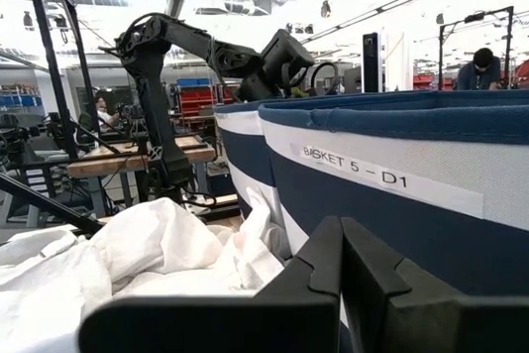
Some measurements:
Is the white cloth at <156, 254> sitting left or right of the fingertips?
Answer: left
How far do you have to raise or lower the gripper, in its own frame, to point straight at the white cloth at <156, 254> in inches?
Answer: down by 7 inches
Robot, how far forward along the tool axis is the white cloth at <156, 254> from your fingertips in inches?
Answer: 10 inches
